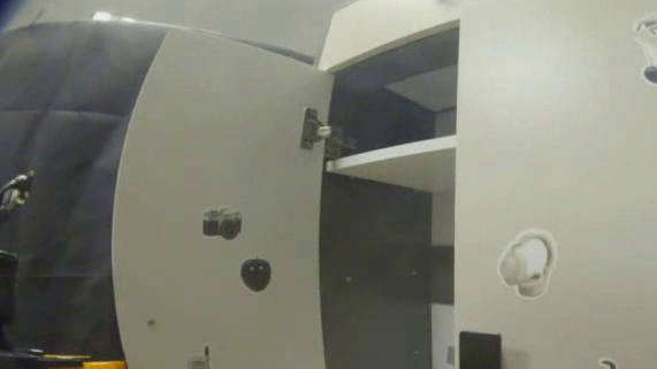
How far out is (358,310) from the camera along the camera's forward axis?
19.92 inches

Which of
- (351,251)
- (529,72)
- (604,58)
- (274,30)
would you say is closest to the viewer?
(604,58)

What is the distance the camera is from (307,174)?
0.47 meters

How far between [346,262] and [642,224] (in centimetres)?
40.0

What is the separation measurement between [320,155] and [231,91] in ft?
0.51

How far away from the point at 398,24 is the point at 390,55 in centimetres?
4.8

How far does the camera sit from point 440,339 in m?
0.60

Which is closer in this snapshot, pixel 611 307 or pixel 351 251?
pixel 611 307

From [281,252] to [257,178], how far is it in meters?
0.10

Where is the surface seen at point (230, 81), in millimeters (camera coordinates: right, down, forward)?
(-125, -138, 414)

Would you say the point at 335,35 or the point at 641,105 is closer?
the point at 641,105

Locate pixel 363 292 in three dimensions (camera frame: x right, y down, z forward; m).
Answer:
(0.046, 0.178, 0.519)

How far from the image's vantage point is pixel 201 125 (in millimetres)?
389

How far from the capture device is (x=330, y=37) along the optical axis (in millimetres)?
529

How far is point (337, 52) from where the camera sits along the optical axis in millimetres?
500

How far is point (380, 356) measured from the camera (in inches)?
20.45

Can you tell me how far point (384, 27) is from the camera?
1.448 feet

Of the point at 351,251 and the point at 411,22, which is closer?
the point at 411,22

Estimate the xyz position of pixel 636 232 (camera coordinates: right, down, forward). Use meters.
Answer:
(0.174, 0.025, 0.155)

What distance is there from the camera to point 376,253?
55.2cm

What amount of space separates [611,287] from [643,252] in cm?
3.2

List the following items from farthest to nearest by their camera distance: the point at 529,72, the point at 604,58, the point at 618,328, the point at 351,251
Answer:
the point at 351,251 > the point at 529,72 > the point at 604,58 > the point at 618,328

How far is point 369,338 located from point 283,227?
9.53 inches
